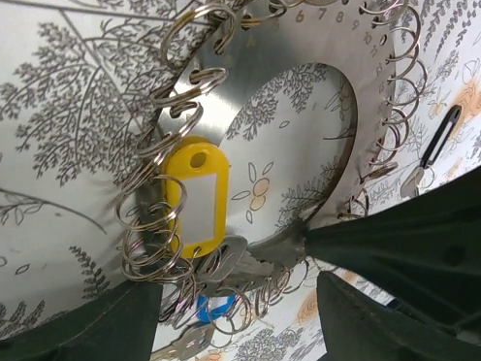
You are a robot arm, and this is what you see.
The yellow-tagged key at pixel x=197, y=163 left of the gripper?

Yep.

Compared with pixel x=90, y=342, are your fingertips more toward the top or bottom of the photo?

Top.

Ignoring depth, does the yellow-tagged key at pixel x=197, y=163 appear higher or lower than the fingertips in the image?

Higher.

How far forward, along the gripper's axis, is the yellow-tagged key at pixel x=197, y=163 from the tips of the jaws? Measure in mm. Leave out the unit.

15

